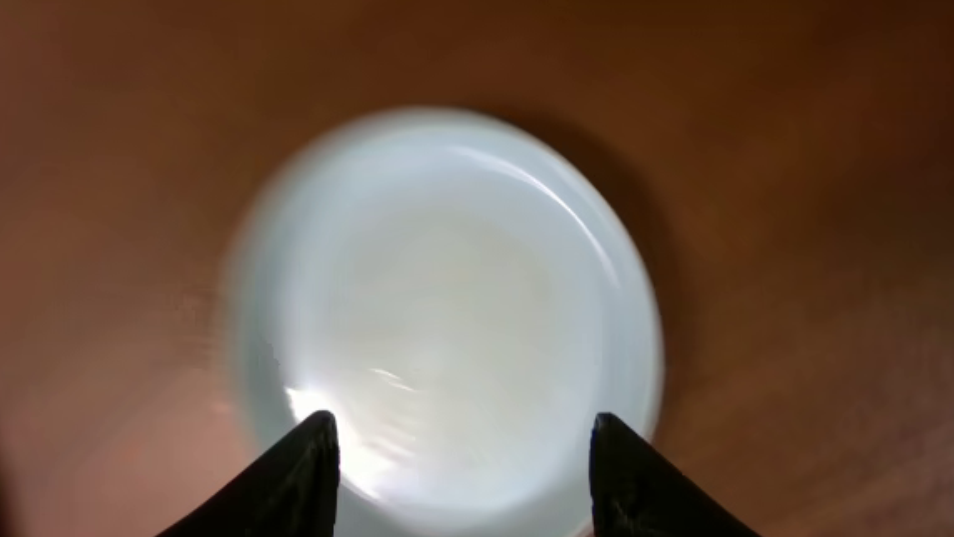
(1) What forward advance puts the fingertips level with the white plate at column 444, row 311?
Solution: roughly 12.3cm
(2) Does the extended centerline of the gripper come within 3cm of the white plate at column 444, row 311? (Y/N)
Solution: N
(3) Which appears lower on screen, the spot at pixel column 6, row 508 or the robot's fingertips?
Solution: the spot at pixel column 6, row 508
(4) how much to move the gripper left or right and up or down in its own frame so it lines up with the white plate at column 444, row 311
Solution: 0.9cm to the left, 5.1cm down
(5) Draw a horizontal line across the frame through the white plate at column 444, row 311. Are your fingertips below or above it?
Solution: below
